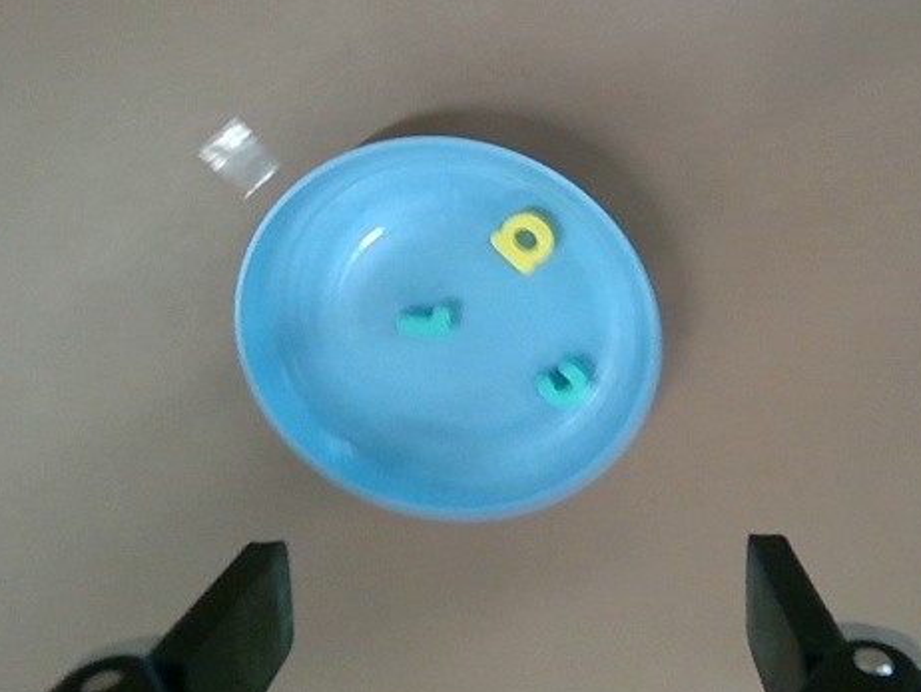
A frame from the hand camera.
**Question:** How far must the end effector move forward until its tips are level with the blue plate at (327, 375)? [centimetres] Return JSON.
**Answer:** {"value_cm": 21.8}

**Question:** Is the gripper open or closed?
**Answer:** The gripper is open.

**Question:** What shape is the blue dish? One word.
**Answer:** Round

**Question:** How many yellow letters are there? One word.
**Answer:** One

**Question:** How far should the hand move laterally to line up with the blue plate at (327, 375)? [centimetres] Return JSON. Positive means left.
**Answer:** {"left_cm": 11.1}

